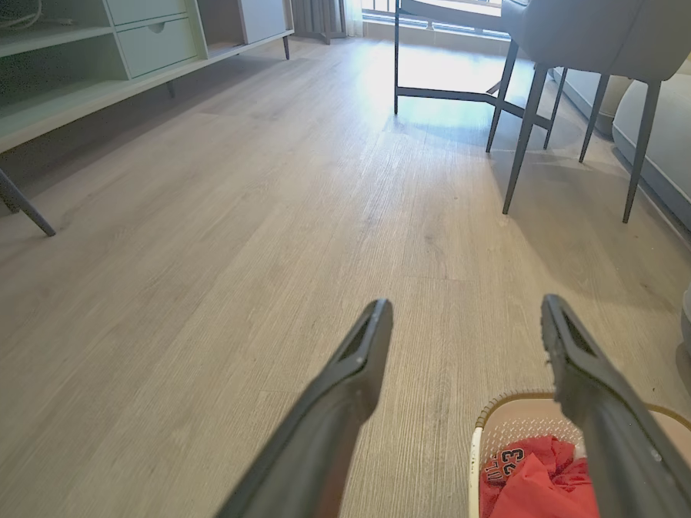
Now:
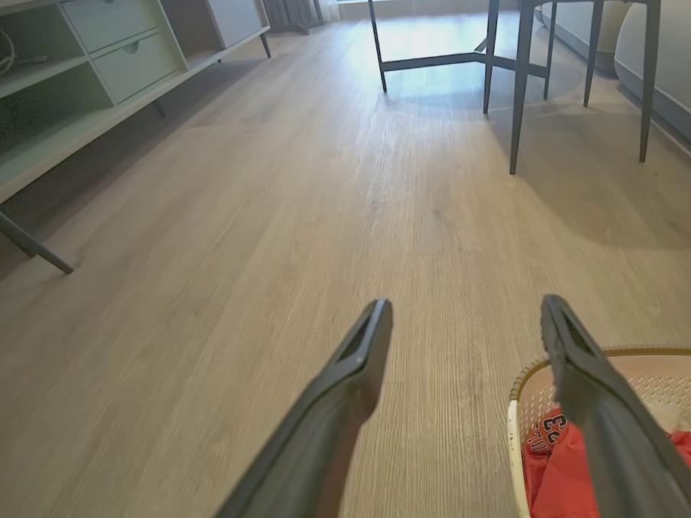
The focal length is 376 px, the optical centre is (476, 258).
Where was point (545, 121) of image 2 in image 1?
[542, 170]
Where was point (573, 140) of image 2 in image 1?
[565, 191]
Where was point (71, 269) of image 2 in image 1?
[53, 231]
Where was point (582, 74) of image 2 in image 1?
[581, 131]
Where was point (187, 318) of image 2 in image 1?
[166, 300]
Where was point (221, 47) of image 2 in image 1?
[244, 42]
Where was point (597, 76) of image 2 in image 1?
[595, 136]
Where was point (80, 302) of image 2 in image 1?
[58, 266]
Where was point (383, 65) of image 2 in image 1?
[398, 89]
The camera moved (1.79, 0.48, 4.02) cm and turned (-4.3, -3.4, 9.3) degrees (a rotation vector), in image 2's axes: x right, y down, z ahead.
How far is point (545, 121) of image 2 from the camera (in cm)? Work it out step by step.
Match in image 1: (542, 170)
Lens distortion: small
Corrected for the turn = (542, 170) rotated by (4.3, 3.4, -9.3) degrees = (549, 127)
Shift in y = 127 - 121 = 6 px, too small to triangulate
Depth ~ 131.1 cm
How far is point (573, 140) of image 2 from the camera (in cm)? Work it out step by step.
Match in image 1: (565, 191)
Lens distortion: small
Corrected for the turn = (565, 191) rotated by (4.3, 3.4, -9.3) degrees = (576, 144)
Shift in y = 144 - 140 = 4 px, too small to triangulate
Depth ~ 120.5 cm
